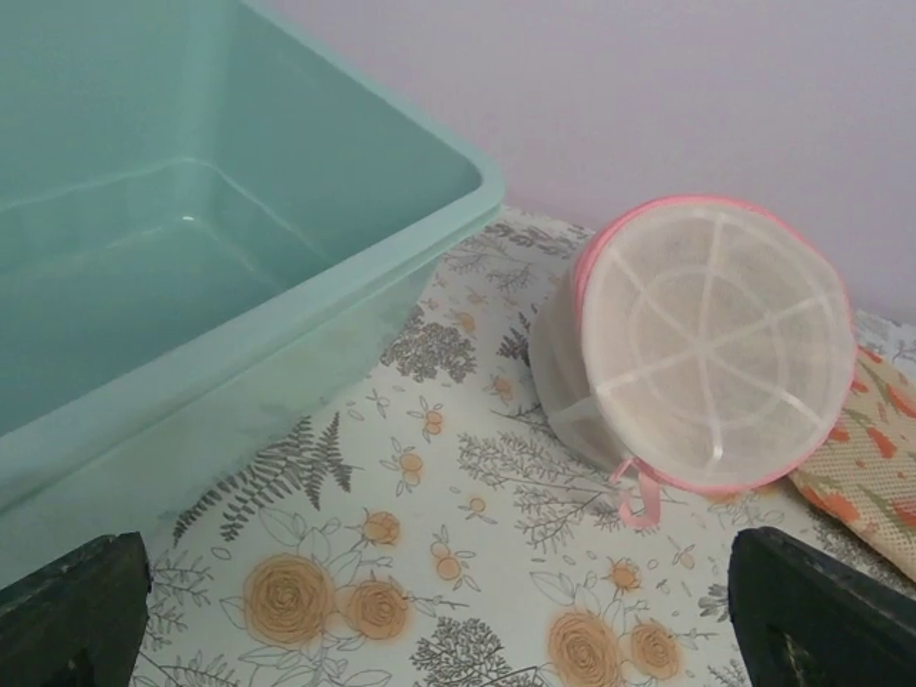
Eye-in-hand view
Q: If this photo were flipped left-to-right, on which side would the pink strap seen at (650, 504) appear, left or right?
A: Left.
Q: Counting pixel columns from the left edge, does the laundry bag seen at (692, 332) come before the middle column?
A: No.
